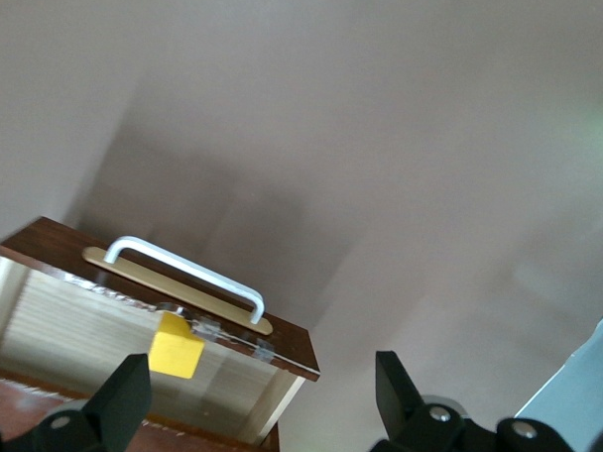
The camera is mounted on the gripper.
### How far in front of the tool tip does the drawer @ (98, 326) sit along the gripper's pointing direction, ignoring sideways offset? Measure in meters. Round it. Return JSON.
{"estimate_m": 0.25}

